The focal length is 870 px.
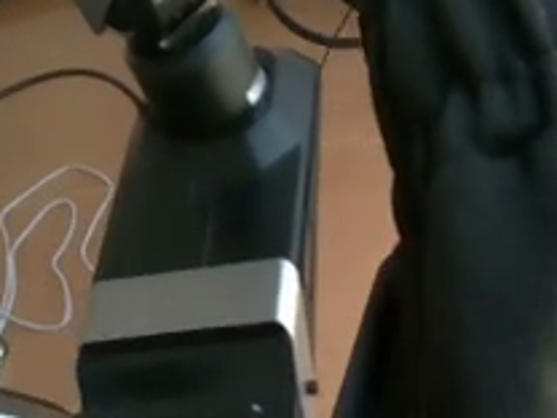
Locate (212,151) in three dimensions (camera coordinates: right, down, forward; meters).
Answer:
(-0.045, -0.040, 0.648)

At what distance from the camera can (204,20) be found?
0.62 meters

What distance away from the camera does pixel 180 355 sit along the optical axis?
0.56 meters

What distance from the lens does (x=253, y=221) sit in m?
0.60

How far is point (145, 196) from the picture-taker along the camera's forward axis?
0.65 metres

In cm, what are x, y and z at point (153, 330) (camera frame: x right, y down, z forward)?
(-7.8, 7.9, 56.3)

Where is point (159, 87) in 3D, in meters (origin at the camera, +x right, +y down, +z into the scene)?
(-0.080, -0.083, 0.633)

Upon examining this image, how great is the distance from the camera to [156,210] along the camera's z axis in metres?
0.64

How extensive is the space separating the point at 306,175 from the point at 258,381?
159mm

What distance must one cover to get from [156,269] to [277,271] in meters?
0.09

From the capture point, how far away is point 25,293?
2.04 metres

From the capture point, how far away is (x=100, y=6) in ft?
1.90

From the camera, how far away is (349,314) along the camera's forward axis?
1.60m

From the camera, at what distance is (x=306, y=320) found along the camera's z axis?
1.858 ft
